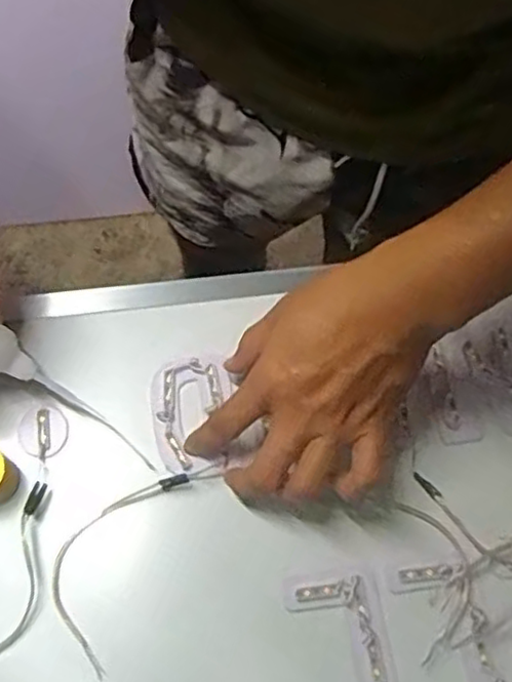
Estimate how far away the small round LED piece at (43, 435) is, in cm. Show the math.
Opposite edges: (43, 406), (43, 459)
True size ≈ 3.6 cm
Size in the image = 459 - 406 = 53 px
Focal length ≈ 690 px
Depth = focal length × true size / size in the image = 690 × 3.6 / 53 = 46.9 cm
